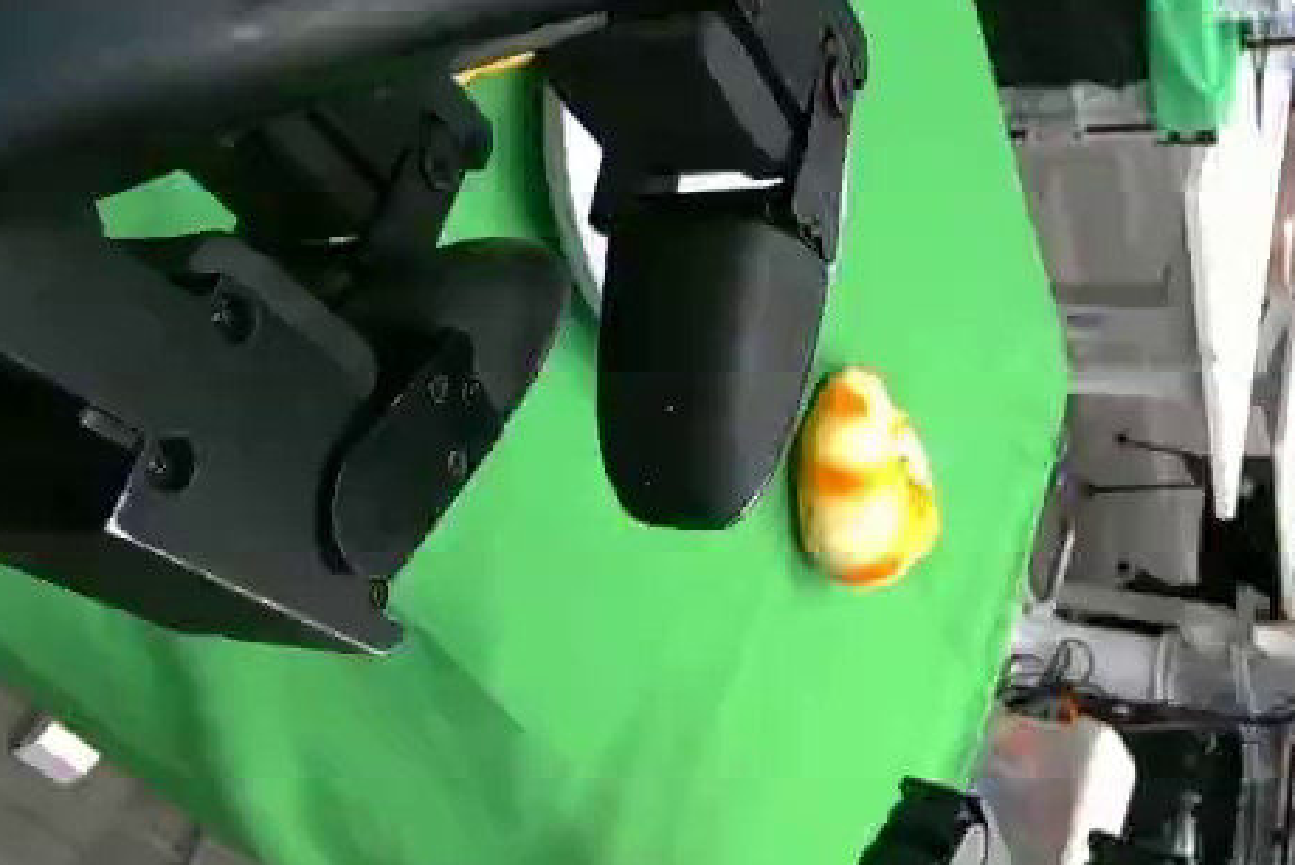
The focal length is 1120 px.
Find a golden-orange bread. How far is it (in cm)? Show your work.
Pixel: (868, 519)
Edges: (868, 373), (868, 584)
Span in pixels = 584 - 373 = 211 px
True span ≈ 10.0 cm
Depth = focal length * true span / span in pixels = 1120 * 10.0 / 211 = 53.1 cm
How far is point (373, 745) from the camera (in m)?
0.33
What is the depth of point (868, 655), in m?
0.59
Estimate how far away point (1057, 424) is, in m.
0.92
